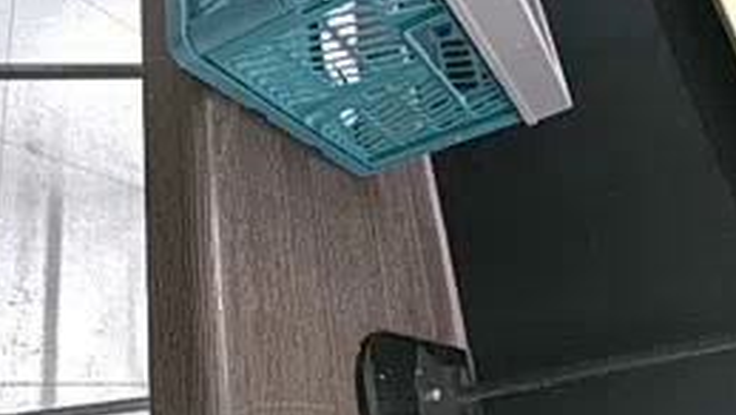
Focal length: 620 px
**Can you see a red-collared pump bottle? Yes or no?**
No

**At which pixel can you see the basket, and how far away, in centimetres? Don't guess: give "not visible" if it isn't shown.**
(314, 55), 31.5 cm

